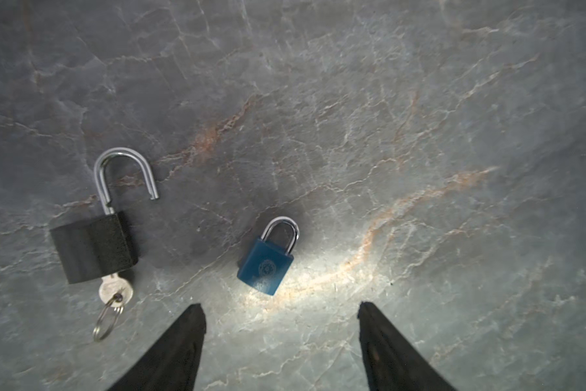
Should a centred tool travel towards or away from the right side of the frame to grab the key located at (114, 285)?
A) towards
B) away from
Answer: B)
If a crop box centered on the blue metal padlock located at (263, 269) were slid until it was centered on the key located at (114, 285), would it slide right or left?
A) left
B) right
Answer: A)
If you cut the photo vertically between the black padlock located at (94, 246) and the blue metal padlock located at (263, 269), would the blue metal padlock located at (263, 269) be on the right-hand piece?
A) no
B) yes
Answer: B)
